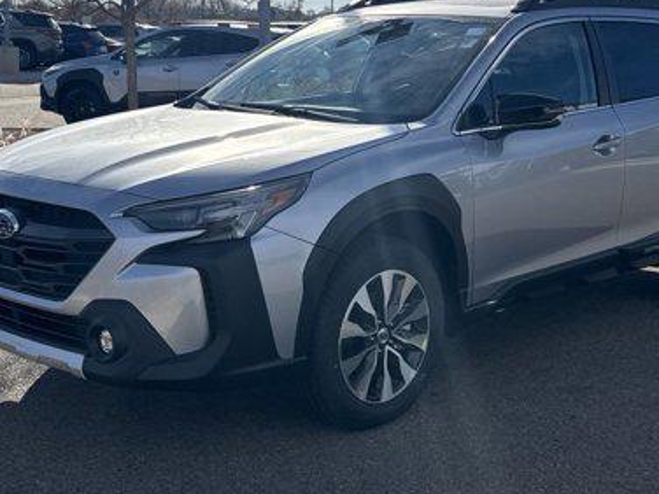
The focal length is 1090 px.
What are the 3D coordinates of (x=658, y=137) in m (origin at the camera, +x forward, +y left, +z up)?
(5.72, -1.75, 0.58)

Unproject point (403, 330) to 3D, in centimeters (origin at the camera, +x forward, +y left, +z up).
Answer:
(449, -31, -34)

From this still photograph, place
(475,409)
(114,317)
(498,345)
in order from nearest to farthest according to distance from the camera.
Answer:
(114,317) < (475,409) < (498,345)

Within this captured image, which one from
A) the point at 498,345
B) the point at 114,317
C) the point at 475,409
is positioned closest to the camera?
the point at 114,317

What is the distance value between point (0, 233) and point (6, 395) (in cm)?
97

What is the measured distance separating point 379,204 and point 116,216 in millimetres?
1017

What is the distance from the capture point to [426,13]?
17.8ft

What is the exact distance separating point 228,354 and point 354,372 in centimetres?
64

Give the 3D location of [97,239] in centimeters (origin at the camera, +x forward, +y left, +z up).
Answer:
(390, 83, 3)

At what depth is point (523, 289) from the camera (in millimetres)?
5068

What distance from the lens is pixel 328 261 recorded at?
4098 millimetres

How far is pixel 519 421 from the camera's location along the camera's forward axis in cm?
460

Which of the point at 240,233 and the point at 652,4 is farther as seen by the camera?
the point at 652,4

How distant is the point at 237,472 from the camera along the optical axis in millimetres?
4076

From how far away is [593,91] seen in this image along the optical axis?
5.45 meters

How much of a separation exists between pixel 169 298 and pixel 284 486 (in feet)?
2.64

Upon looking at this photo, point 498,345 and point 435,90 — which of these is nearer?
point 435,90

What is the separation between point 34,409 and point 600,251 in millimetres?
2853

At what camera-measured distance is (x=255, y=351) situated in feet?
13.1

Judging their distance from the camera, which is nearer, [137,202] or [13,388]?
[137,202]

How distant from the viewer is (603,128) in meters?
5.37

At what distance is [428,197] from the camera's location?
4432mm

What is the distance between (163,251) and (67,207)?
42 cm
